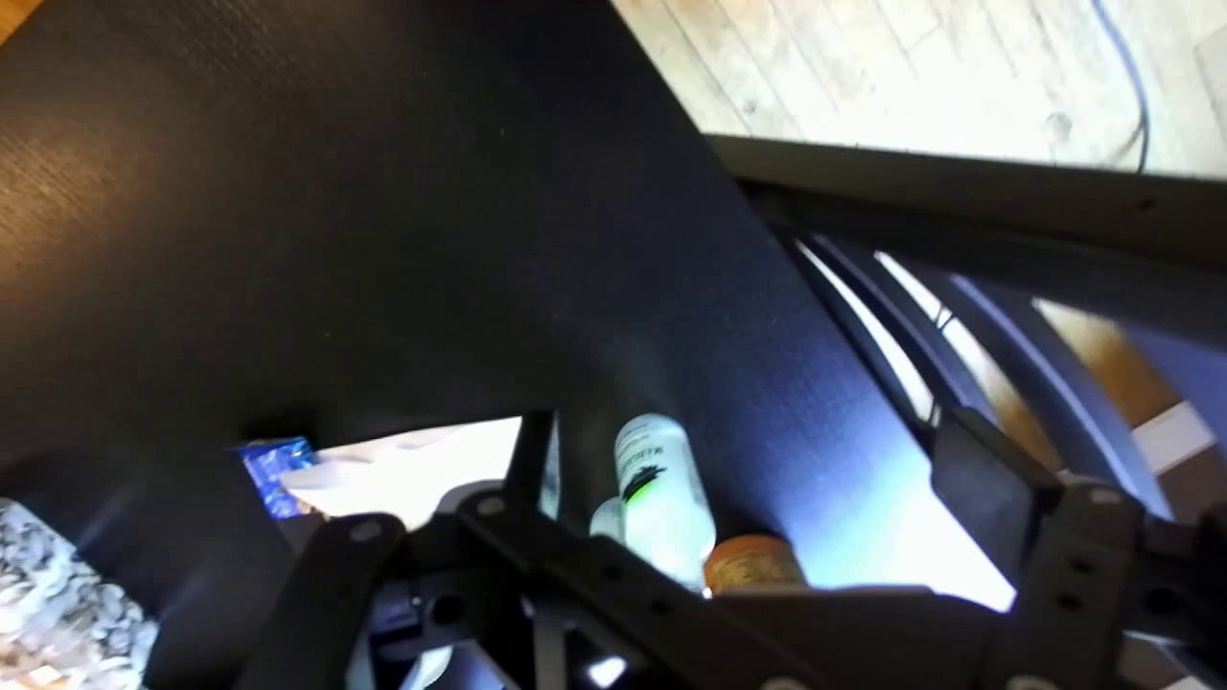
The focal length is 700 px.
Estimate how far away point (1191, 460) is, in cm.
130.5
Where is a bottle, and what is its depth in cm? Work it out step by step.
Pixel: (666, 516)
Edge pixels: (622, 509), (705, 499)
Apparent size = sqrt((705 - 622)**2 + (509 - 499)**2) = 84 px
Actual size ~ 4.6 cm
Distance = focal length * actual size / apparent size = 700 * 4.6 / 84 = 38.3 cm
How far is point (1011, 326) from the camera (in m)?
0.319
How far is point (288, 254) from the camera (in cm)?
39.4
